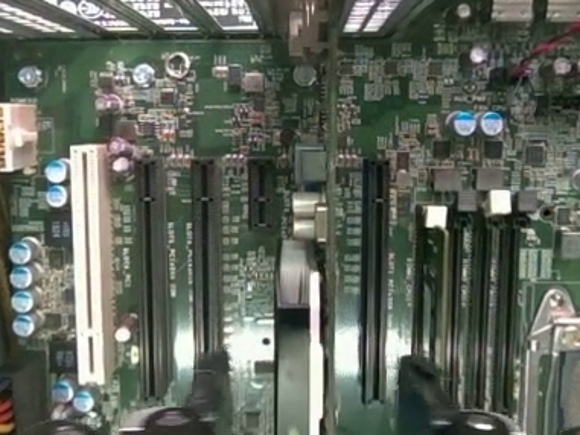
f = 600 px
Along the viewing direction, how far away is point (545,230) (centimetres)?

Point (545,230) sits about 21.9 cm away.

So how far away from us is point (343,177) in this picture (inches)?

Approximately 8.6 in.

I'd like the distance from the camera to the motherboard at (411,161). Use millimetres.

Looks like 217 mm.

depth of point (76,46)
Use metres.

The depth is 0.213 m.

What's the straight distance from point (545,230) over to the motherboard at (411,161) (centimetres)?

About 5.5 cm apart.

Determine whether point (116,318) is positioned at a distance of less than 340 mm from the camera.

yes

